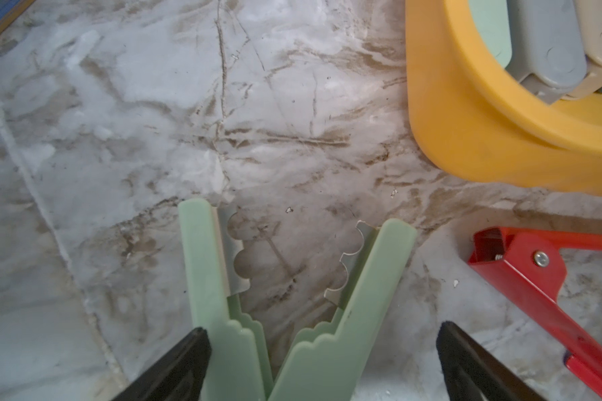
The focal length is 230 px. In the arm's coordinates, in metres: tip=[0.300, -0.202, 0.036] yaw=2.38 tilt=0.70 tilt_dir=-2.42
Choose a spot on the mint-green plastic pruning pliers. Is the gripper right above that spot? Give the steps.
Mint-green plastic pruning pliers: at (370, 276)
Spot straight below the gripper: (318, 335)
Gap right in the picture ≈ 0.024 m
Gap up in the picture ≈ 0.023 m
Picture right, in the arm's axes = (cos(yaw), sin(yaw)) = (cos(2.38), sin(2.38)) = (-0.724, 0.690)
Picture up, in the arm's axes = (-sin(yaw), cos(yaw)) = (-0.690, -0.724)
Move = gap right · picture right + gap up · picture up = 0.024 · (-0.724, 0.690) + 0.023 · (-0.690, -0.724) = (-0.033, 0.000) m
Goal = tip + move = (0.300, -0.202) + (-0.033, 0.000) = (0.267, -0.202) m
Distance to move = √((-0.033)² + 0.000²) = 0.033 m
Lined up (within 0.02 m)? 0.033 ≥ 0.02, so no
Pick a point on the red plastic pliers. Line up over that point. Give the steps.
Red plastic pliers: at (517, 258)
Spot straight below the gripper: (318, 335)
Gap right in the picture ≈ 0.093 m
Gap up in the picture ≈ 0.031 m
Picture right, in the arm's axes = (cos(yaw), sin(yaw)) = (cos(2.38), sin(2.38)) = (-0.724, 0.690)
Picture up, in the arm's axes = (-sin(yaw), cos(yaw)) = (-0.690, -0.724)
Move = gap right · picture right + gap up · picture up = 0.093 · (-0.724, 0.690) + 0.031 · (-0.690, -0.724) = (-0.089, 0.042) m
Goal = tip + move = (0.300, -0.202) + (-0.089, 0.042) = (0.211, -0.160) m
Distance to move = √((-0.089)² + 0.042²) = 0.098 m
Lined up already (within 0.02 m)? 0.098 ≥ 0.02, so no
